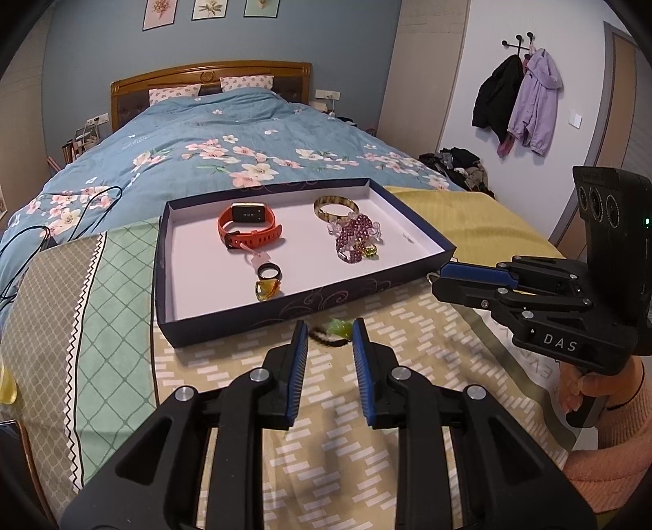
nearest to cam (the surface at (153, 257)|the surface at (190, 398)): the surface at (190, 398)
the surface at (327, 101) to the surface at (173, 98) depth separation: 2.6 ft
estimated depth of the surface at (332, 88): 6.6 ft
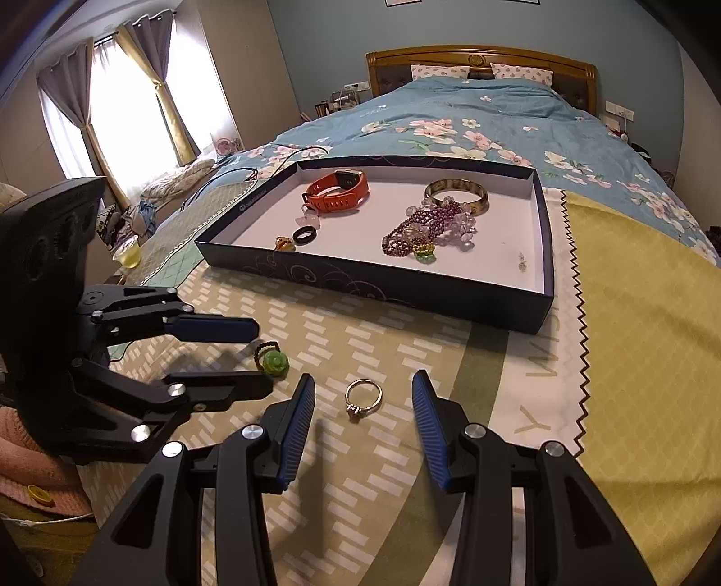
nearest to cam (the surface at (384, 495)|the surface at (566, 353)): the surface at (384, 495)
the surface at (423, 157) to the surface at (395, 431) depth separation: 0.5 ft
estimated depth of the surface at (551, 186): 1.3 ft
